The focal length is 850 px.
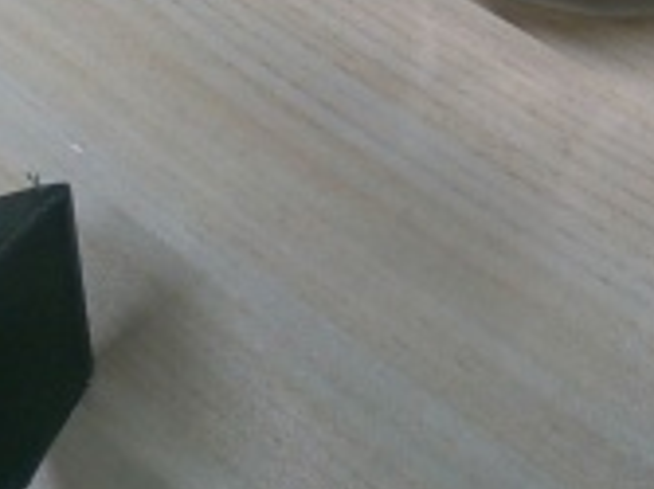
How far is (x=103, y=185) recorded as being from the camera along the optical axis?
0.112 meters

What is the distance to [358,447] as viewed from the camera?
97 millimetres

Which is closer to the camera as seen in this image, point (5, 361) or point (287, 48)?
point (5, 361)

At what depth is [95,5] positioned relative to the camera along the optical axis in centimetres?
12.3

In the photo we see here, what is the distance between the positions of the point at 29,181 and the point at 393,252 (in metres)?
0.048

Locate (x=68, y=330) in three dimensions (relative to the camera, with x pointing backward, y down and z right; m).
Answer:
(-0.084, 0.008, -0.024)

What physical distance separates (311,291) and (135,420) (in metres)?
0.024

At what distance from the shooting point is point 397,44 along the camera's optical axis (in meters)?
0.116

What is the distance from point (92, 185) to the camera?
4.42 inches

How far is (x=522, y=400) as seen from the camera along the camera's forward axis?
0.319 ft

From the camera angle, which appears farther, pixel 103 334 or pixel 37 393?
pixel 103 334

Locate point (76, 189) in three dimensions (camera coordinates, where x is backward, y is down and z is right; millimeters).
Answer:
(-112, -7, -32)

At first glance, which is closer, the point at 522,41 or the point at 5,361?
the point at 5,361

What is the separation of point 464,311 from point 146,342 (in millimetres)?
37

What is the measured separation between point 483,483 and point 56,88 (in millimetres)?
76

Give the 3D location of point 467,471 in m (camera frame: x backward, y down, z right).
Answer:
(-0.095, 0.025, 0.016)

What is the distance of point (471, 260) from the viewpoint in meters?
0.104

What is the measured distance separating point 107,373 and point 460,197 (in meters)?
0.047

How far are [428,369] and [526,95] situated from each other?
39 millimetres

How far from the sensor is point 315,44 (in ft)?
0.384

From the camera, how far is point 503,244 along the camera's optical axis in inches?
4.10
